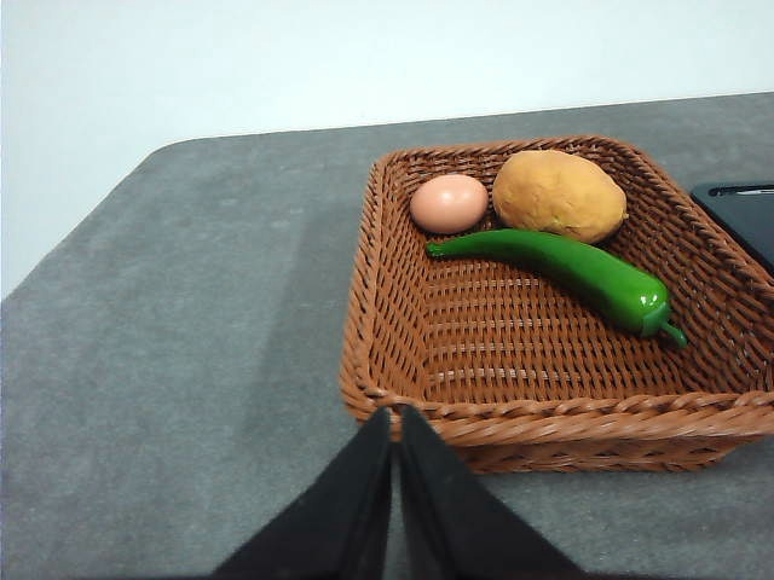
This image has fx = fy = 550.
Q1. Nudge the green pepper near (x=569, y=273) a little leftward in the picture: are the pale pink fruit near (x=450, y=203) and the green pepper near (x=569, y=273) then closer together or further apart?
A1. Closer together.

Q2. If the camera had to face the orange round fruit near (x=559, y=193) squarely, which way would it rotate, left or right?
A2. Right.

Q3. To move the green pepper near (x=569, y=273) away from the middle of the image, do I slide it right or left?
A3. Right.

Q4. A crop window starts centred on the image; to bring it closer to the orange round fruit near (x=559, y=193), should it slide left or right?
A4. Right.

